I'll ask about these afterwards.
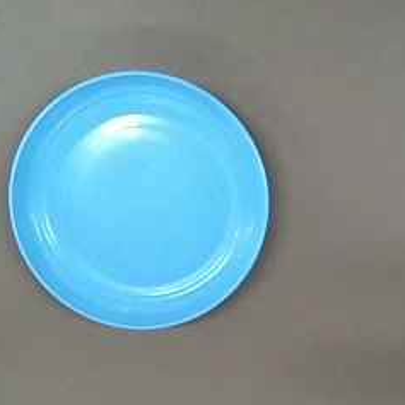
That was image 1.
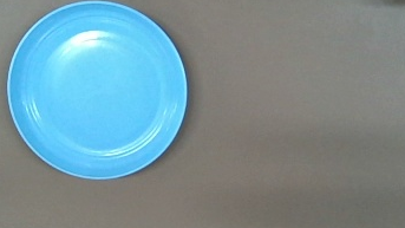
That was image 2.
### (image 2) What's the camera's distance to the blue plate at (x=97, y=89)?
20.6 in

